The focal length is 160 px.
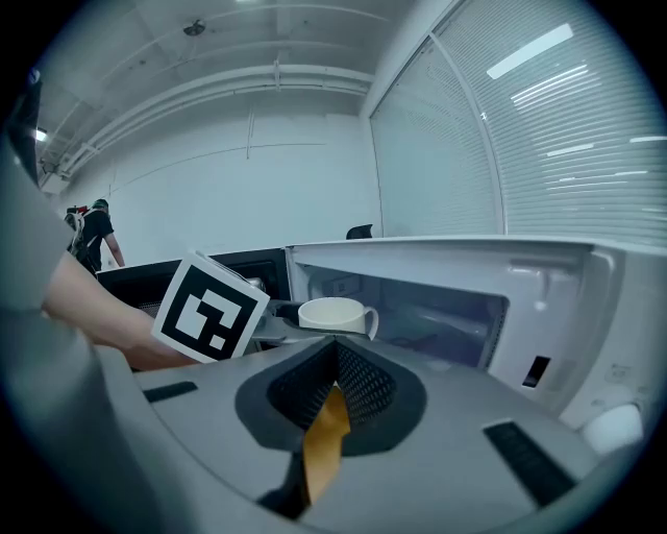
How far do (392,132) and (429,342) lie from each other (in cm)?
165.3

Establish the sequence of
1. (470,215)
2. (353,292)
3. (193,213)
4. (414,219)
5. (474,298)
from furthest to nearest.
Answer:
(193,213) > (414,219) > (470,215) > (353,292) > (474,298)

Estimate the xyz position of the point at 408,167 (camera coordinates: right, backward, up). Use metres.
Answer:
(0.576, -1.077, 0.767)

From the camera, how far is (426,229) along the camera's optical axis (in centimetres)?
101.5

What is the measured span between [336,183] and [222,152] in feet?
4.722

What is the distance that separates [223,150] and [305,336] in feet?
7.588

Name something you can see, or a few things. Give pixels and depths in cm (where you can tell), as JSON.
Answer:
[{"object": "person", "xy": [96, 235]}, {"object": "cup", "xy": [331, 314], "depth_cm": 21.2}]

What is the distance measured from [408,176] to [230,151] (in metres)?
1.954

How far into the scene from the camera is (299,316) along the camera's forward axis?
0.181 metres

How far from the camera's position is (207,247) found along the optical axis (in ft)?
4.838

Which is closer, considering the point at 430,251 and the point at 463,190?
the point at 430,251

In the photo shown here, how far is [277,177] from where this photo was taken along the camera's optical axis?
5.216ft

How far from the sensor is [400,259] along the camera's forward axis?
11.6cm

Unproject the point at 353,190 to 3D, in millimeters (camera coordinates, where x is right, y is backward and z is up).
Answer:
(216, -1768, 873)

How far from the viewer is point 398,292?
43.7 cm

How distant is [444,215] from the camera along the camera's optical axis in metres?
0.843

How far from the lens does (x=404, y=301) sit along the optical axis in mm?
425

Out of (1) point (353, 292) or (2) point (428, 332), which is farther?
(1) point (353, 292)
